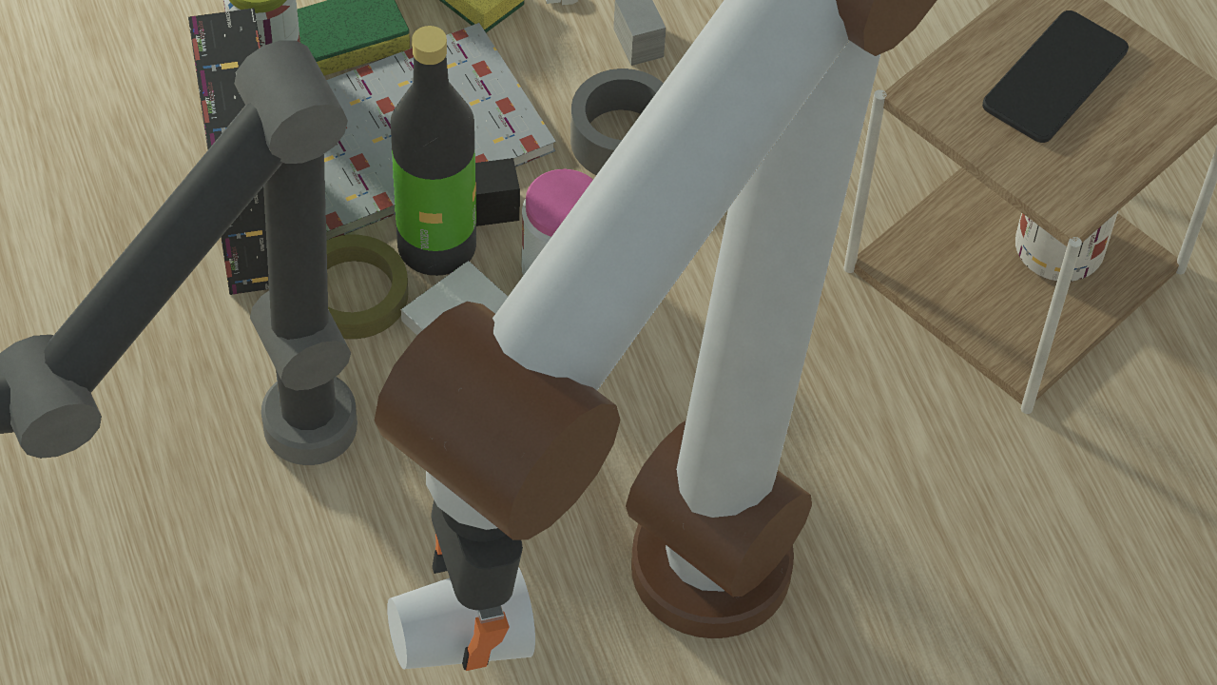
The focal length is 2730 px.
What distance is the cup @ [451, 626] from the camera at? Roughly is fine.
2.0 m
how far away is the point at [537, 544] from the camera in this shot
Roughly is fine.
2.4 m
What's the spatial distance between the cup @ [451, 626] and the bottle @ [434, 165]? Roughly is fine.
0.6 m
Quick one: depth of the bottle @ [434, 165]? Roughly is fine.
2.5 m
